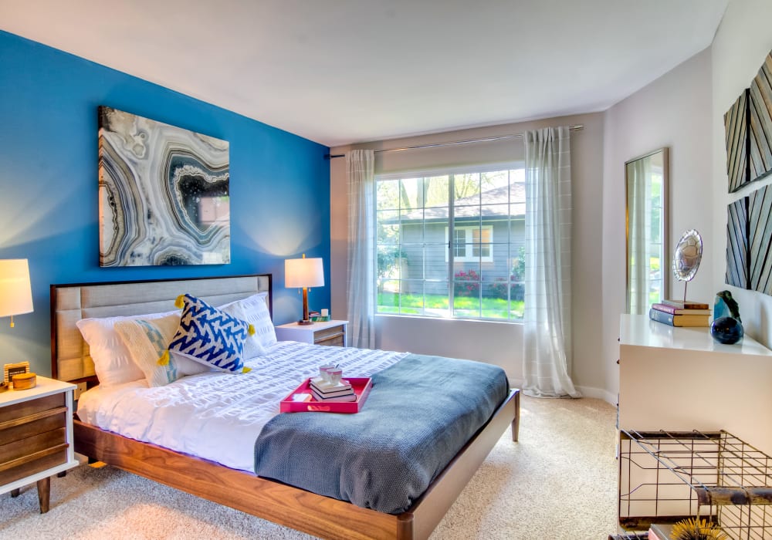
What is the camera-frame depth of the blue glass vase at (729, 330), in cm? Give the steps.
Opposite edges: (710, 330), (743, 330)
Actual span parallel to the image plane ≈ 13.7 cm
Apparent span = 743 − 710 = 33 px
Focal length ≈ 440 px
Distance from the camera = focal length × actual span ÷ apparent span = 440 × 13.7 ÷ 33 = 182.7 cm
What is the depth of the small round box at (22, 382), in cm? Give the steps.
Opposite edges: (12, 383), (36, 380)
Actual span parallel to the image plane ≈ 12.8 cm
Apparent span = √((36 − 12)² + (383 − 380)²) = 24 px
Distance from the camera = focal length × actual span ÷ apparent span = 440 × 12.8 ÷ 24 = 234.7 cm
